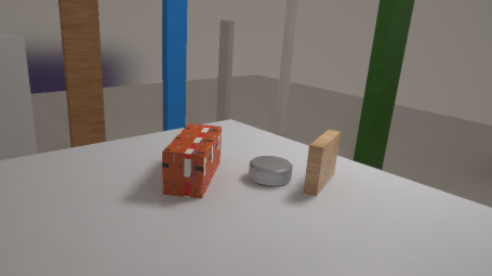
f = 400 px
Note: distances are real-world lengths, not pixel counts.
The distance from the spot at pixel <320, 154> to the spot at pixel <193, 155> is 0.224 metres.
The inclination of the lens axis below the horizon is 17 deg.
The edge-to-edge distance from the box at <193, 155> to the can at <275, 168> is 0.068 metres.
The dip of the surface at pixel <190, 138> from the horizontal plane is 0 deg.
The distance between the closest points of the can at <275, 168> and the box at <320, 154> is 0.036 metres.
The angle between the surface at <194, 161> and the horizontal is 90 deg.
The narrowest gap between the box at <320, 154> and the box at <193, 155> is 0.176 metres.
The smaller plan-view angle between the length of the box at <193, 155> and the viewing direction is 5 deg.
